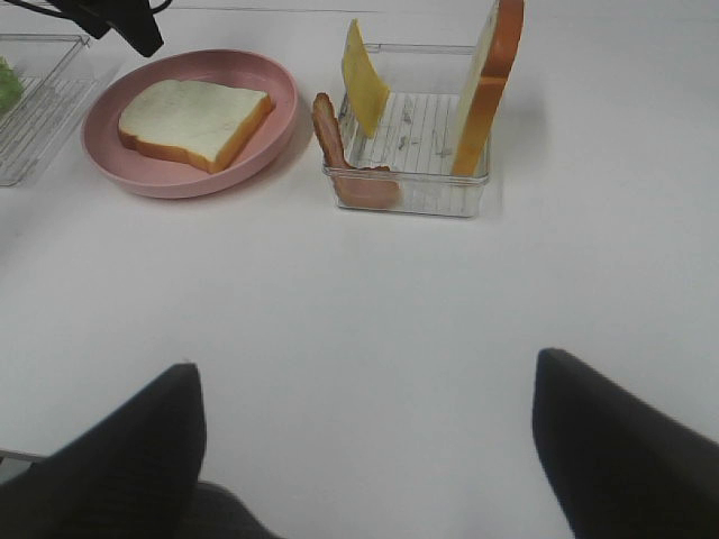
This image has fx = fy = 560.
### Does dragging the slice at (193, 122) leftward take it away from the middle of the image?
yes

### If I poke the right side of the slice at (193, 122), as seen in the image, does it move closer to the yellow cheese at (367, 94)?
no

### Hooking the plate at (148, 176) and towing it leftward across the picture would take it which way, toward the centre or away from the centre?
away from the centre

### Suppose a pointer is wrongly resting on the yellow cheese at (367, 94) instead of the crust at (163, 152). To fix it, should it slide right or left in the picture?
left

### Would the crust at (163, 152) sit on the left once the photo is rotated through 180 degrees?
no

